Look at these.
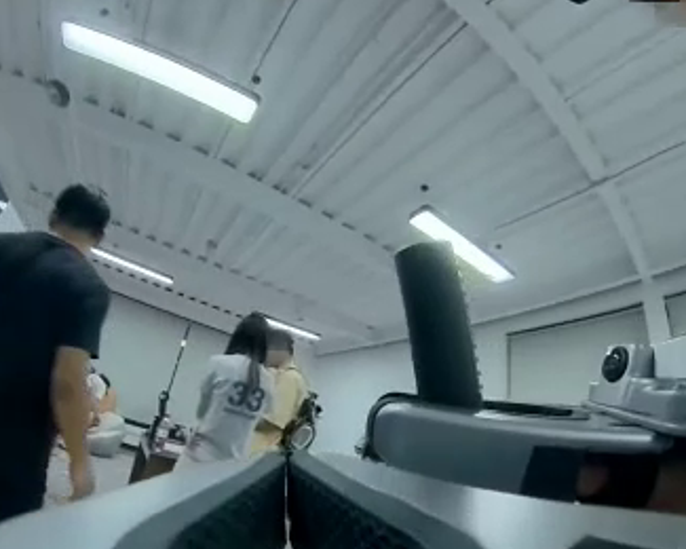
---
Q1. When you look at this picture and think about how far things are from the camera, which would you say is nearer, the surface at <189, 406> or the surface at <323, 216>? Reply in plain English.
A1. Looks like the surface at <323, 216>.

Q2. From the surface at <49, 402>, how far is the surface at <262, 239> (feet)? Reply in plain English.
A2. Best guess: 9.7 ft.

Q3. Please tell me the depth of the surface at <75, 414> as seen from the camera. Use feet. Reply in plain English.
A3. 1.8 ft or so.

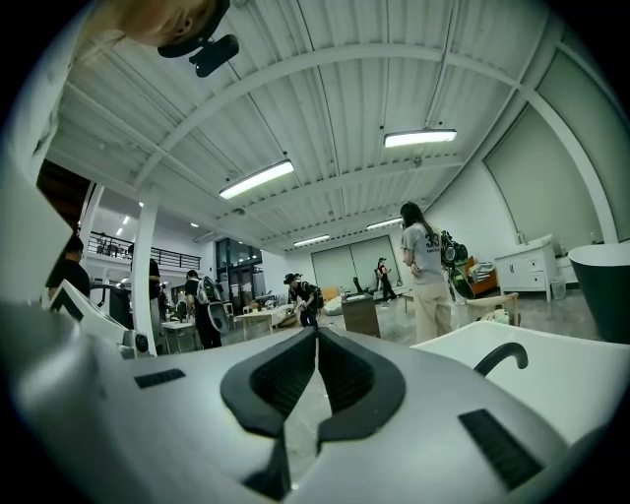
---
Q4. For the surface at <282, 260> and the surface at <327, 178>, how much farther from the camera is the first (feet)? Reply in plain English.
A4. It's 7.7 ft deeper.

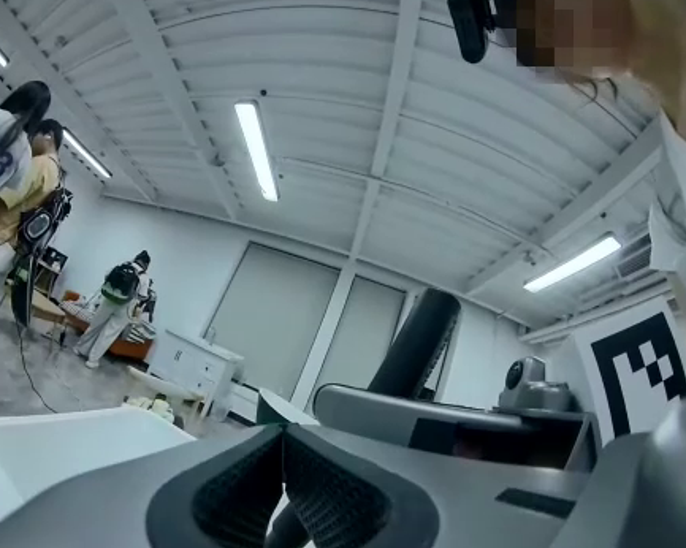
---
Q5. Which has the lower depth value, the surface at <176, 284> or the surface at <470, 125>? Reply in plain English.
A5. The surface at <470, 125> is closest.

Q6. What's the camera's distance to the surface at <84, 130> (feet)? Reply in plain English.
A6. Somewhere near 6.6 ft.

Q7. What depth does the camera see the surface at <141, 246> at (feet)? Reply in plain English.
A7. Looks like 11.1 ft.

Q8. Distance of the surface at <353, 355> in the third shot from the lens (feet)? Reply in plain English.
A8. Roughly 10.7 ft.

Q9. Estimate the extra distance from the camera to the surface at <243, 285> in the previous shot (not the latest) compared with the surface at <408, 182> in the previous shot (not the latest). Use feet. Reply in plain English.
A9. By about 5.4 ft.

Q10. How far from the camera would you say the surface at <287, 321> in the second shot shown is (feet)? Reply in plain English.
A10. Around 14.3 ft.

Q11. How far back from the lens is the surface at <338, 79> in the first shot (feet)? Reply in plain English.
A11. It's 5.8 ft away.

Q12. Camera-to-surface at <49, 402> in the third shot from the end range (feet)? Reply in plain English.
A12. 1.9 ft or so.

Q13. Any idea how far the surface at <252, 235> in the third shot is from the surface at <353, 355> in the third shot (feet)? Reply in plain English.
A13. Roughly 8.1 ft.

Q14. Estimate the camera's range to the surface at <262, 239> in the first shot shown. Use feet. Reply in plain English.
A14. I'd say 11.3 ft.

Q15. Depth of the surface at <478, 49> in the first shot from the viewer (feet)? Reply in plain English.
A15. 4.9 ft or so.

